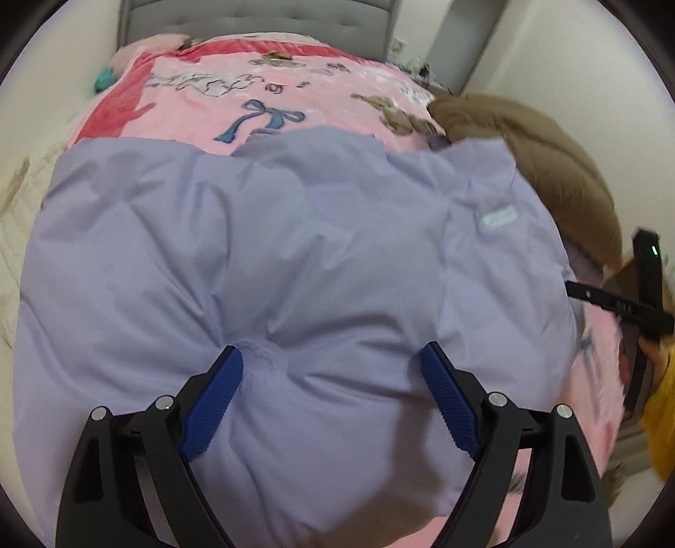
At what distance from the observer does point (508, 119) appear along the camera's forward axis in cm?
28.9

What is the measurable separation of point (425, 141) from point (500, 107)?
0.612 feet

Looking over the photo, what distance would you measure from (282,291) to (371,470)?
0.301 ft

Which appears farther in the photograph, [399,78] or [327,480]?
[399,78]

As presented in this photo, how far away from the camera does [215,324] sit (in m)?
0.119

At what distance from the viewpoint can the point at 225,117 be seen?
1.144 ft

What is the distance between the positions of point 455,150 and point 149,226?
0.299m

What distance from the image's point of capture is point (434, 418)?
10.5 cm

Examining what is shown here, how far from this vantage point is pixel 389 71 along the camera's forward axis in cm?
89.2

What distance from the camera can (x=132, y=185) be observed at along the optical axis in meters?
0.124

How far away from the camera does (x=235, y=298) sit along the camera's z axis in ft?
0.390

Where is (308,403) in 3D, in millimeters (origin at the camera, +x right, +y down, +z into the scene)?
(-12, 53, 106)

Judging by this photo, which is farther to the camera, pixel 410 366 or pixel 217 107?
pixel 217 107

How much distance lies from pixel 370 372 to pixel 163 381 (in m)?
0.099

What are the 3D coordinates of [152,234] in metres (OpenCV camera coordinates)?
(-0.103, -0.028, 0.118)

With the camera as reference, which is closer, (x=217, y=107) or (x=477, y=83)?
(x=217, y=107)

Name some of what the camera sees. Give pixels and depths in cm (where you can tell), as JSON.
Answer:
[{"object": "pink blanket", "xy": [203, 110], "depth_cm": 35.4}, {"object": "lilac jacket", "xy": [295, 253]}]

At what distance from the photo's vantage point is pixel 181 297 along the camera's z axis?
0.113 m
